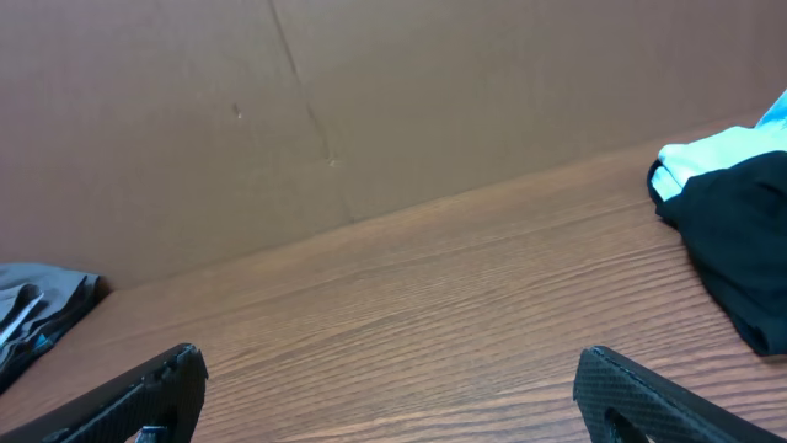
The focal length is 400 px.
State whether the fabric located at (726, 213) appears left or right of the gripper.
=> right
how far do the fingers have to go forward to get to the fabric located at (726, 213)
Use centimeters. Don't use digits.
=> twenty-three centimetres
